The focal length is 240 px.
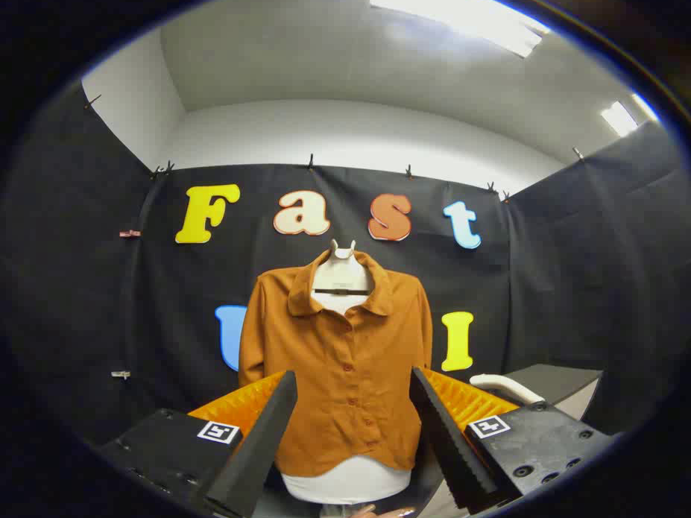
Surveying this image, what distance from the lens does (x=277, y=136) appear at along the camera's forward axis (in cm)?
154.7

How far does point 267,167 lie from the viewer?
109.7 centimetres

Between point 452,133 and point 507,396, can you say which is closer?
point 507,396

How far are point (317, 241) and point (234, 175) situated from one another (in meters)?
0.598

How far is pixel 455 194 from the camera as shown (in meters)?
1.173

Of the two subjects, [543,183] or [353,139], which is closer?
[543,183]

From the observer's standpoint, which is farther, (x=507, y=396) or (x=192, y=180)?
(x=192, y=180)

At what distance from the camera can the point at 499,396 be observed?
1.469 feet

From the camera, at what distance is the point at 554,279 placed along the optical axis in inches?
32.89

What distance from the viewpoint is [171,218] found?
934 mm

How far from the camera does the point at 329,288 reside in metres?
0.535

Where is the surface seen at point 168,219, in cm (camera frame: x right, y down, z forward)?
(-84.3, -22.6, 92.9)

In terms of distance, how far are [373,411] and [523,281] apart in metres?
1.072

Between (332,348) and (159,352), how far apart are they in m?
0.844

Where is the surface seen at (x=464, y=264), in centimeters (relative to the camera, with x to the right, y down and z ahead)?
(55.6, 2.4, 105.3)

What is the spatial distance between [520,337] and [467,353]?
13.14 inches

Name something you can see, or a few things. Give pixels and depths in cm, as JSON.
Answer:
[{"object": "buttoned brown shirt", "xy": [339, 362], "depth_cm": 46.4}]

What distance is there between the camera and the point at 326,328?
48.5 cm
